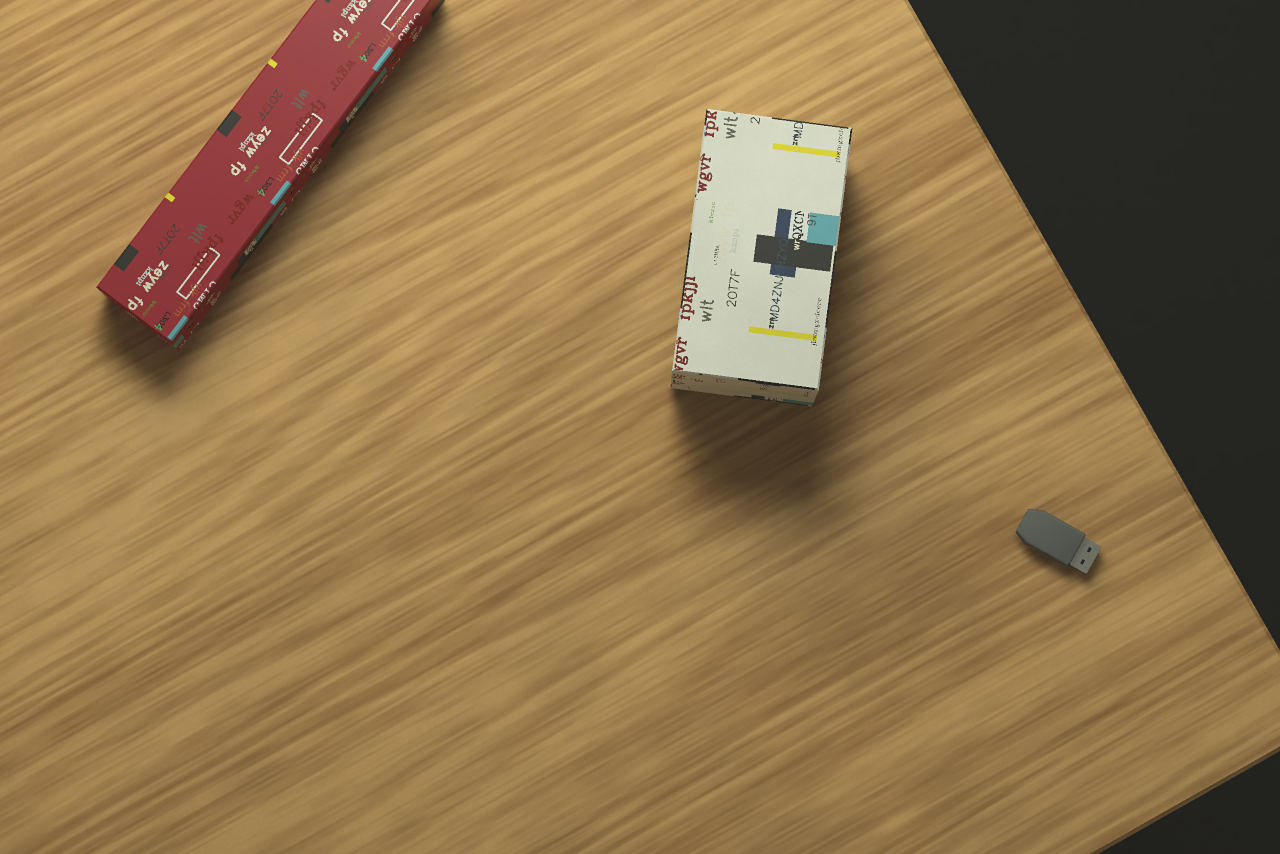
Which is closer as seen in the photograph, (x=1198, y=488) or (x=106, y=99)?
(x=106, y=99)

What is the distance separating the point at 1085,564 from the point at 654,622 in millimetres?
195

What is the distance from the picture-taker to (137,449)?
1.938m

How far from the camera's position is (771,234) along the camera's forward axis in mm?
1871

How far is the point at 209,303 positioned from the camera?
1.931m

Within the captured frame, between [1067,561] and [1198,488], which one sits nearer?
[1067,561]

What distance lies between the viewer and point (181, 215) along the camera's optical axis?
1912mm

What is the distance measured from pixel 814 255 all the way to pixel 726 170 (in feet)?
0.175

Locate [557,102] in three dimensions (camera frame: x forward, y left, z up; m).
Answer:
(1.953, 0.037, 0.147)

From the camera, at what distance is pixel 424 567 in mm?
1934

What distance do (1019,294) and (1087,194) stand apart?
93.8 cm

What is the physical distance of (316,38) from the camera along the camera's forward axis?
75.57 inches

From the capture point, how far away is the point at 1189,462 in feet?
9.364

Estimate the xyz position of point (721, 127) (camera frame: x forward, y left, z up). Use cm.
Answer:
(187.5, -3.6, 13.0)

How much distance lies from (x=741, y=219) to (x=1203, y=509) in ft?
3.426

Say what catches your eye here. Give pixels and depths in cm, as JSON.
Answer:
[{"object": "plug", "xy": [1057, 540], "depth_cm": 192.7}]

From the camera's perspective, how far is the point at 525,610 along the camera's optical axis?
1932mm
